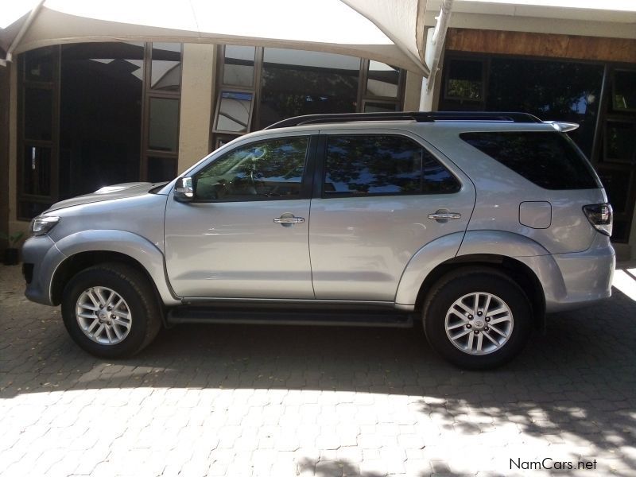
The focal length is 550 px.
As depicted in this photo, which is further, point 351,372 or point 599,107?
point 599,107

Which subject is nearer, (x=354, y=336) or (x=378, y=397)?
(x=378, y=397)

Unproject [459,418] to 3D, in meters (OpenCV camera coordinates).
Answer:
(0.95, 1.21, 3.69)

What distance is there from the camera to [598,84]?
8312 mm

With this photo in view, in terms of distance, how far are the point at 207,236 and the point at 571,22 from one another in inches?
255

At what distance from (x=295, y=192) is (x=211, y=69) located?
465 cm

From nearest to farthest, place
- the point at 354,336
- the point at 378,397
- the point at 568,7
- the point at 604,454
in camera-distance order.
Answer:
the point at 604,454 < the point at 378,397 < the point at 354,336 < the point at 568,7

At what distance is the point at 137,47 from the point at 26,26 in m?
2.49

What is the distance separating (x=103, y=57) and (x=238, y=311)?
5976mm

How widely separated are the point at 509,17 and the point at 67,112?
22.4 ft

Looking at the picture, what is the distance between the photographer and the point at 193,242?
173 inches

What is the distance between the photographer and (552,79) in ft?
27.3

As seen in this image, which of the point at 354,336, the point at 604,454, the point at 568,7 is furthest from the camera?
the point at 568,7

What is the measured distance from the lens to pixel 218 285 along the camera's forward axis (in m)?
4.46

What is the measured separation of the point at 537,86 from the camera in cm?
837

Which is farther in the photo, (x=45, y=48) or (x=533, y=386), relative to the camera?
(x=45, y=48)

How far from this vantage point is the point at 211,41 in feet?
20.8

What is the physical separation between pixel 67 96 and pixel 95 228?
5.11 metres

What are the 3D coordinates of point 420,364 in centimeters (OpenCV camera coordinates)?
(86, 105, 457)

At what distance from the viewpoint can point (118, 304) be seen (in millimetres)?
4492

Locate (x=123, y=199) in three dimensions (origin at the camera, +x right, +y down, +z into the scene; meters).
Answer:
(-1.60, -0.32, 4.52)

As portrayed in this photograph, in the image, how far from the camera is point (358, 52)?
6168mm

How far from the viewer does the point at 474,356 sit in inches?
169
